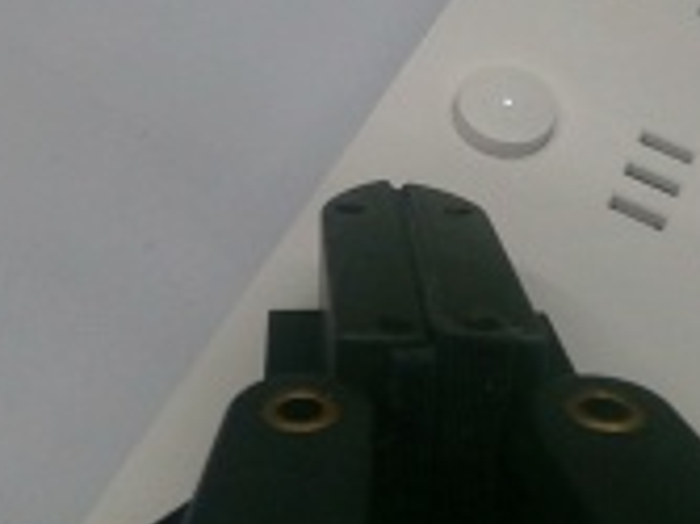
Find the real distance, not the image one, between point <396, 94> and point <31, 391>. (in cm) 6.9 cm
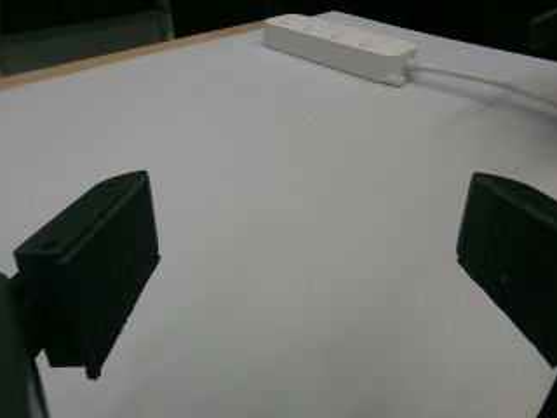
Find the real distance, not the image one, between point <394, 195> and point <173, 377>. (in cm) 18.7 cm
